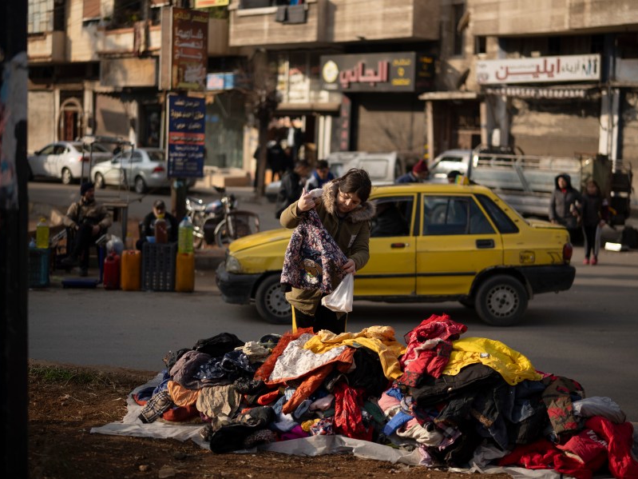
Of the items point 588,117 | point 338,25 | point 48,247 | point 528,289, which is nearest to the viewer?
point 528,289

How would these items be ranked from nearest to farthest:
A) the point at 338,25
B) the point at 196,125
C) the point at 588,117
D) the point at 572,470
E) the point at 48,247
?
the point at 572,470 < the point at 48,247 < the point at 196,125 < the point at 588,117 < the point at 338,25

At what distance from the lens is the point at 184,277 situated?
1332 cm

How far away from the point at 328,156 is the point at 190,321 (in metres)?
17.1

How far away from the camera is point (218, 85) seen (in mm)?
37918

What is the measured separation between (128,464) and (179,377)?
3.79ft

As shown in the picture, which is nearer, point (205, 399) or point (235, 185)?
point (205, 399)

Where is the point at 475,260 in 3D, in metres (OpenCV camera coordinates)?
(1.81, 0.24, 11.04)

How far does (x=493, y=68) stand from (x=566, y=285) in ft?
66.1

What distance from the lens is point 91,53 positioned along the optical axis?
45.7 m

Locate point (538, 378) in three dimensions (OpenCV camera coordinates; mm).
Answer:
(1343, 850, 5850)

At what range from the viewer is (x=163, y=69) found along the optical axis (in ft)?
53.5

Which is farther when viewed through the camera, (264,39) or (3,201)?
(264,39)

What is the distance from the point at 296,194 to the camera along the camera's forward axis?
15200 millimetres

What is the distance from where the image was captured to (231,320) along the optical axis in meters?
11.2

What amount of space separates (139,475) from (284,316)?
6.03 metres

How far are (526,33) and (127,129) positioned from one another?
2224 cm

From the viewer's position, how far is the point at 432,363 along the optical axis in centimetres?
578

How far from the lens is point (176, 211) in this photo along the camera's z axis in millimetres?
16526

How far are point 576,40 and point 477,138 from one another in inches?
196

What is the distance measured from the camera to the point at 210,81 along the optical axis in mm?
38579

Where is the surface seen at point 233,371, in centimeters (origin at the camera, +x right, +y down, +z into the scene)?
(-57, 87, 637)
